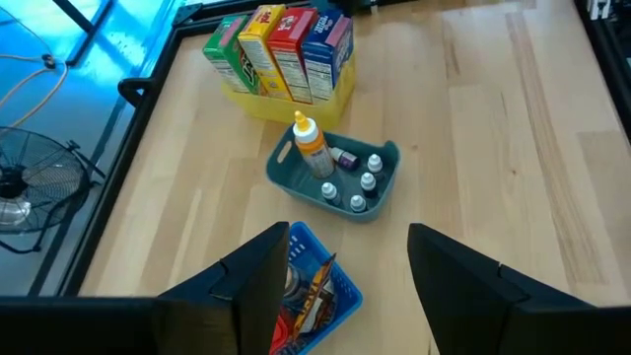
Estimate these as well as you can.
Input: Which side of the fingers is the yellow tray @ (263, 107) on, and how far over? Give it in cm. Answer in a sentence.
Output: The lateral move that lines the hand up with the yellow tray @ (263, 107) is 10 cm left.
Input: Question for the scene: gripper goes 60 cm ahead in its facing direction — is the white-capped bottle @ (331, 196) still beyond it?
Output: no
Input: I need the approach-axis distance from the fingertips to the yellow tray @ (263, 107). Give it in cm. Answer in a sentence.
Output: The forward offset of the yellow tray @ (263, 107) from the gripper's fingertips along the approach axis is 40 cm.
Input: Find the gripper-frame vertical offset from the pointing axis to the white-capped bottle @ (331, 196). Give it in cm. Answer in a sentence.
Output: The gripper's vertical error to the white-capped bottle @ (331, 196), expressed in its own frame, is 10 cm down.
